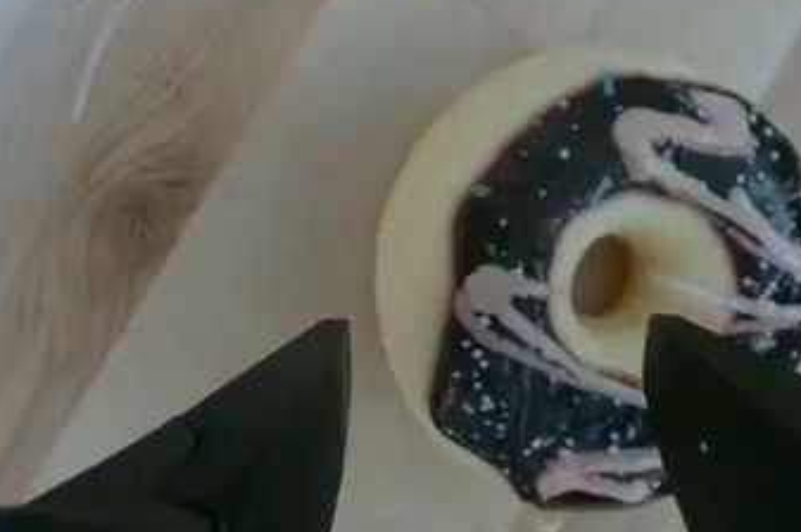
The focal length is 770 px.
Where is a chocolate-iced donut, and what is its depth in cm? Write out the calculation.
Location: (604, 174)
Endpoints: (427, 424), (754, 109)
Size in pixels = sqrt((754 - 427)^2 + (424 - 109)^2) = 454 px
True size ≈ 7.5 cm
Distance from the camera = focal length * true size / size in pixels = 770 * 7.5 / 454 = 12.7 cm
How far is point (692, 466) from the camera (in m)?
0.091
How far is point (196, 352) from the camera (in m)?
0.133
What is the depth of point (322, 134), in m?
0.134
